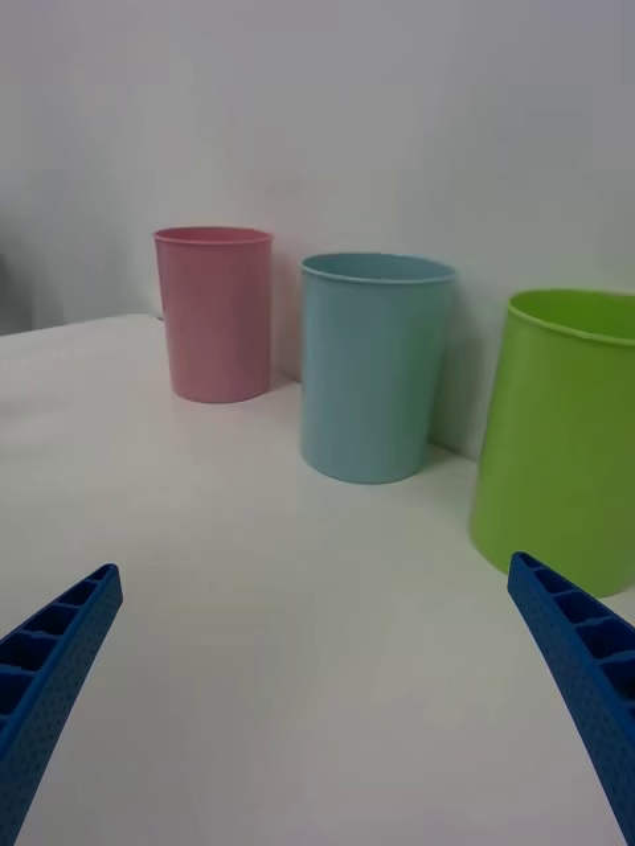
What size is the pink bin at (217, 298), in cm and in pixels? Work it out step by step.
Physical span ≈ 26.3 cm
Edges: (213, 228), (213, 402)
Span in pixels = 402 - 228 = 174 px
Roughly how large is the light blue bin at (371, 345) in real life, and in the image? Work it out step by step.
Physical span ≈ 26.4 cm
Edges: (378, 254), (378, 481)
Span in pixels = 481 - 254 = 227 px
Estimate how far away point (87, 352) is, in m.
0.91
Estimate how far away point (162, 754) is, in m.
0.30
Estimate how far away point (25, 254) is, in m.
1.58
